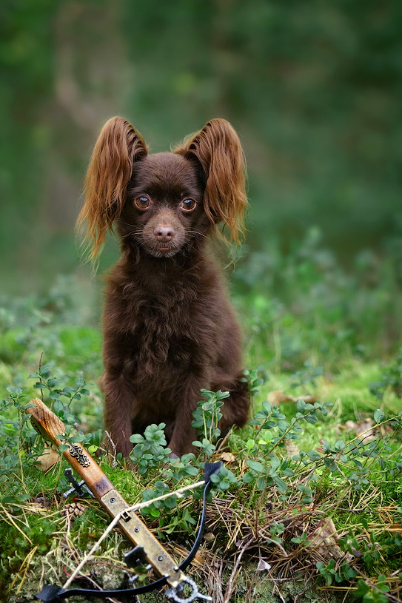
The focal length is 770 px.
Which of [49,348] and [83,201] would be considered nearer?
[83,201]

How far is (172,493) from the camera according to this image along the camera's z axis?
2.77 m

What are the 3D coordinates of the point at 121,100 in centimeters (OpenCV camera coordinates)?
(-98, -248, 934)

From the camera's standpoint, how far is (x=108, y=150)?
3096 millimetres

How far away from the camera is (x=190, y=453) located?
2.92 meters

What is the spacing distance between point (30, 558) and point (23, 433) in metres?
0.52

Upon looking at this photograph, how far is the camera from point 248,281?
5.90m

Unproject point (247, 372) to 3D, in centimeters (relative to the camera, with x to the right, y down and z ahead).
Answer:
(22, 33, 366)

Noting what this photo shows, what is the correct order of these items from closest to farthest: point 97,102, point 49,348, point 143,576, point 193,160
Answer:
1. point 143,576
2. point 193,160
3. point 49,348
4. point 97,102

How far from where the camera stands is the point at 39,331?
4.90 m

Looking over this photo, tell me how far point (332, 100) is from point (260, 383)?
7405 mm

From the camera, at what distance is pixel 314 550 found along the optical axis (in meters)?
2.88

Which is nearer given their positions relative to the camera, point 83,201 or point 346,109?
point 83,201

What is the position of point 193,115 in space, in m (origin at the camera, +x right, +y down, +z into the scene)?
(-0.10, -2.47, 10.09)

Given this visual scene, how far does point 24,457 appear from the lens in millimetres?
3126

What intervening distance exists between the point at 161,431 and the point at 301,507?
0.62m

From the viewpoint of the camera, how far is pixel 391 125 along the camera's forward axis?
995 centimetres

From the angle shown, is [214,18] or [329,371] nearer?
[329,371]

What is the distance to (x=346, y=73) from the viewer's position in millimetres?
10196

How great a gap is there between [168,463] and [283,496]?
460 mm

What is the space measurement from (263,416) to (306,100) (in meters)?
8.17

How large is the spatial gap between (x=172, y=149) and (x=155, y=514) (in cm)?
163

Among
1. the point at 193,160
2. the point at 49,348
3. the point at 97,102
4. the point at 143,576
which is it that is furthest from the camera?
the point at 97,102
